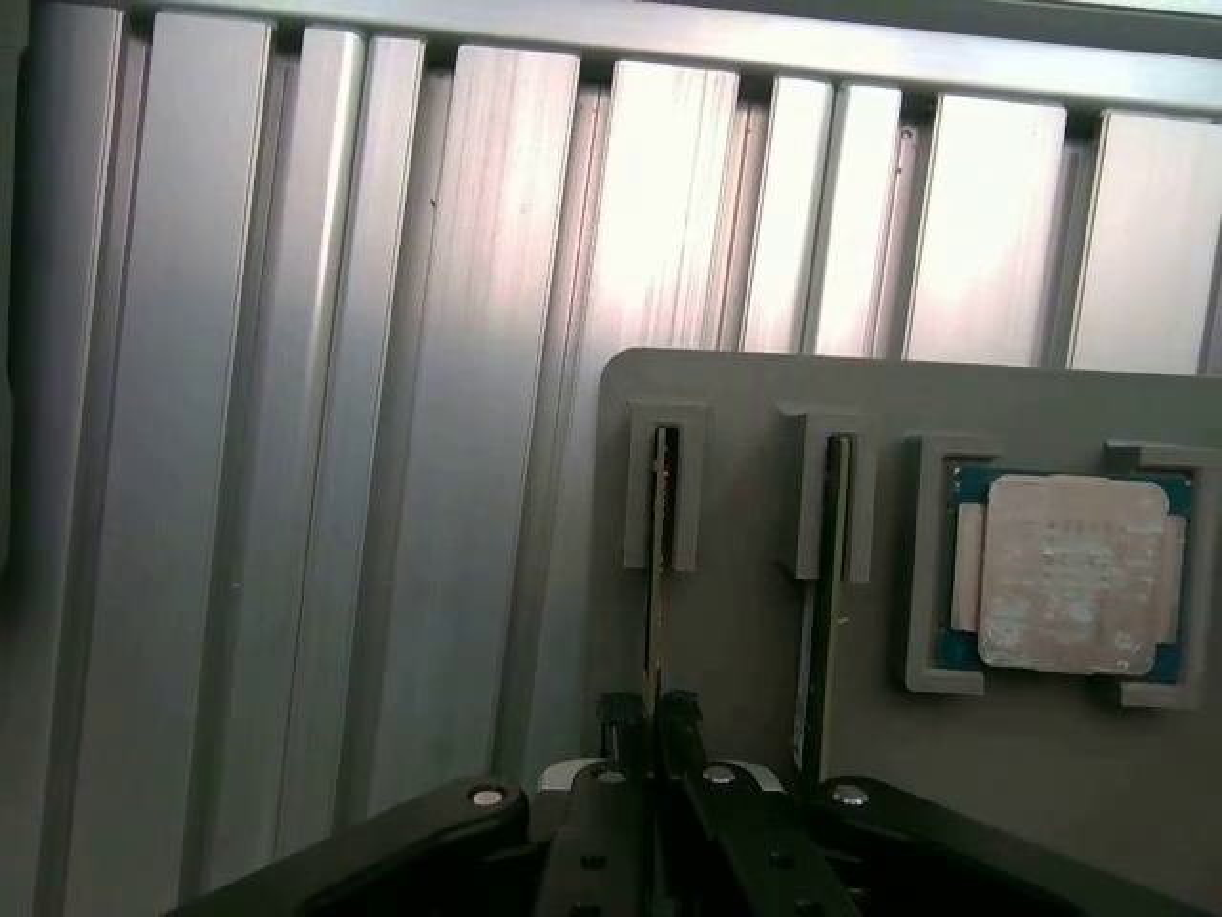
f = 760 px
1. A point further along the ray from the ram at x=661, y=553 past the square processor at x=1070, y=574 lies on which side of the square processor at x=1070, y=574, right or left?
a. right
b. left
a.
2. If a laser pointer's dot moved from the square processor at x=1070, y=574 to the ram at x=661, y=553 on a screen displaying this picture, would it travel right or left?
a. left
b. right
a.
